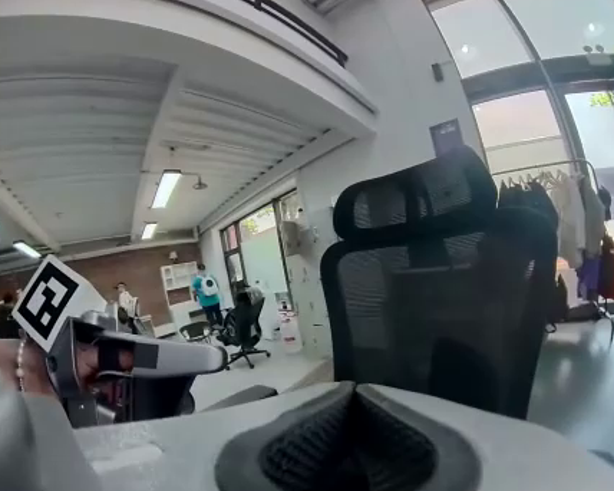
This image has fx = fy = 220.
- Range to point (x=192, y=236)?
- 524.1 cm
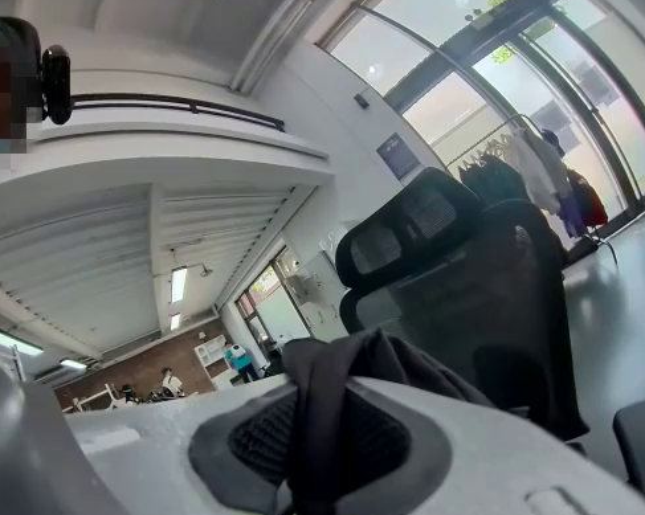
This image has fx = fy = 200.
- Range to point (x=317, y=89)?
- 238.1 cm
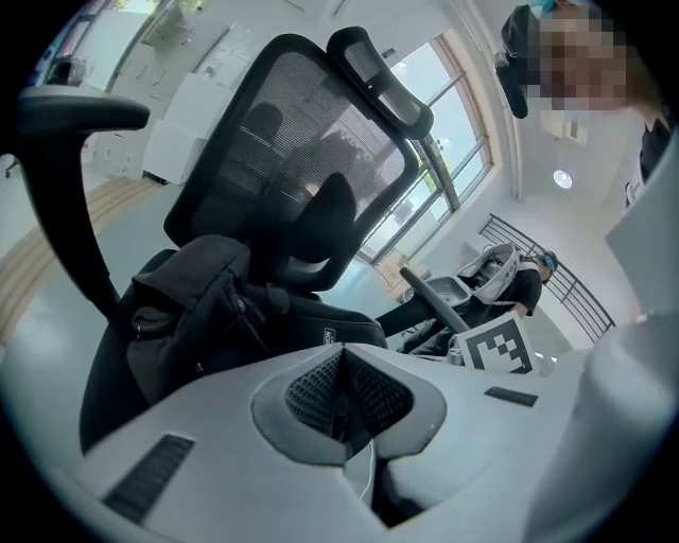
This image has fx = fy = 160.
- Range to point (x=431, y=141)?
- 221.7 cm
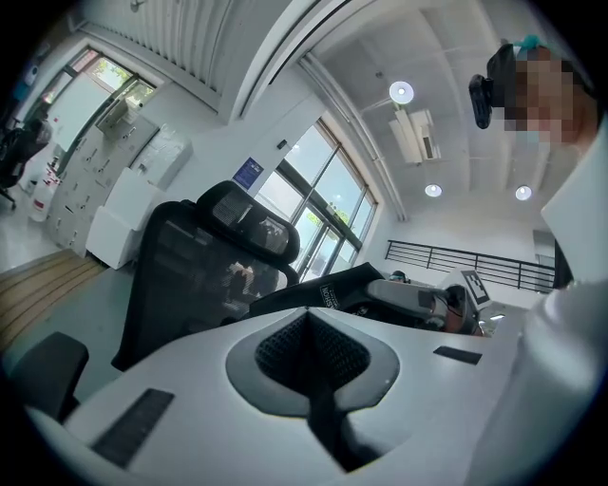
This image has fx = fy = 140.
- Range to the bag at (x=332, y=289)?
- 16.1 cm
